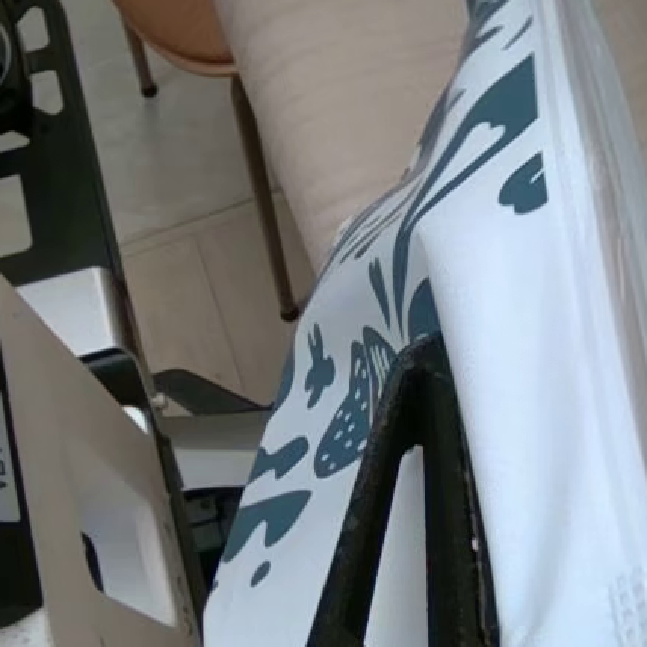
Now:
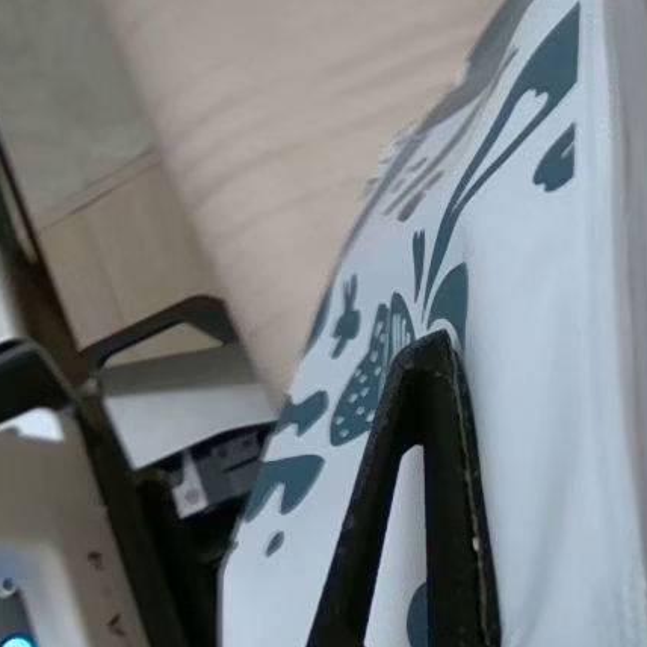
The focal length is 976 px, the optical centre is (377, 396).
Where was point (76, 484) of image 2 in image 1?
[156, 469]
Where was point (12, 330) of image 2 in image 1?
[115, 340]
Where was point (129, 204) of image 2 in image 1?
hidden
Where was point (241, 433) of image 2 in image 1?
[203, 493]
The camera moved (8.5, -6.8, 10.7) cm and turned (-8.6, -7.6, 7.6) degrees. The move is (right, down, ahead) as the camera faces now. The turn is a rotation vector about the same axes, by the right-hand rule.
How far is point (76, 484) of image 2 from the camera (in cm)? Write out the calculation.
In image 1: (156, 469)
Lens distortion: small
Corrected for the turn = (156, 469) rotated by (8.6, 7.6, -7.6) degrees = (291, 342)
Parallax in x = 291 - 76 = 215 px
Pixels from centre = 291 - 377 = -86 px
Depth = (focal length · move right - pixels from centre · move ahead) / parallax = (976 · 8.5 - (-86) · 10.7) / 215 = (8296 - (-920.2)) / 215 = 9216.2 / 215 = 42.9 cm
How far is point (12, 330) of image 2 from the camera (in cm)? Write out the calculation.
In image 1: (115, 340)
Lens distortion: small
Corrected for the turn = (115, 340) rotated by (8.6, 7.6, -7.6) degrees = (232, 221)
Parallax in x = 232 - 12 = 220 px
Pixels from centre = 232 - 377 = -145 px
Depth = (focal length · move right - pixels from centre · move ahead) / parallax = (976 · 8.5 - (-145) · 10.7) / 220 = (8296 - (-1551.5)) / 220 = 9847.5 / 220 = 44.8 cm
